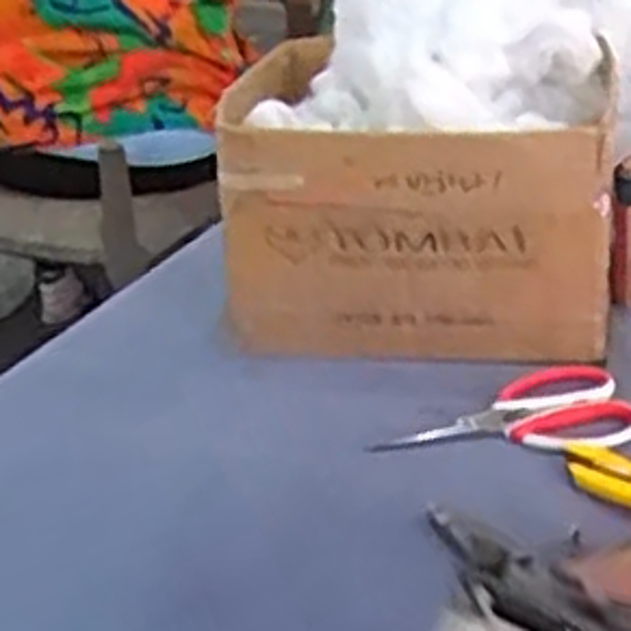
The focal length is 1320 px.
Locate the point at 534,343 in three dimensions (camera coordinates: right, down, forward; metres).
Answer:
(0.170, 0.022, 1.023)

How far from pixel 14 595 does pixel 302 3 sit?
2.10 meters

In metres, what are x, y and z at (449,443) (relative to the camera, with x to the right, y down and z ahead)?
(0.095, 0.090, 0.946)

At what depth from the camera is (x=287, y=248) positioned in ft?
3.28

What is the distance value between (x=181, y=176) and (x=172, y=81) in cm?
16.6

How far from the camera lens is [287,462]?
95.0 centimetres

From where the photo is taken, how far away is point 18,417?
103.4 centimetres

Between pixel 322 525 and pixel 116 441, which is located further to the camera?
pixel 116 441

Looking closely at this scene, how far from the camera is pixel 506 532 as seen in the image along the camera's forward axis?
85.9cm

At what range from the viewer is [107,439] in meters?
1.00

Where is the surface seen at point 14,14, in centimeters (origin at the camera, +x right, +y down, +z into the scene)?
(-49.2, -49.2, 215.9)

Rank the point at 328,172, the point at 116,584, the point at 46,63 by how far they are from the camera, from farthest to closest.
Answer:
the point at 46,63, the point at 328,172, the point at 116,584

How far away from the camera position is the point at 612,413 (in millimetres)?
948

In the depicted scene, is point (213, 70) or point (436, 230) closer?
point (436, 230)

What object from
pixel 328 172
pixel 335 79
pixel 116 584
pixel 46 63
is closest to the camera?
pixel 116 584

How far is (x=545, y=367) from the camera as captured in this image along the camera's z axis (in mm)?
1020

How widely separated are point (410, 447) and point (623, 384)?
18.0cm

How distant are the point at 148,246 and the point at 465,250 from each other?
4.428 feet

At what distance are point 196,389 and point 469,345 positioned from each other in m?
0.22

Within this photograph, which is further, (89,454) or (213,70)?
(213,70)

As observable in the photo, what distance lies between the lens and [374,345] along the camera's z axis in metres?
1.06

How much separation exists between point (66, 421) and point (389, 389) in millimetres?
244

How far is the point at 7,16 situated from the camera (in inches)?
84.84
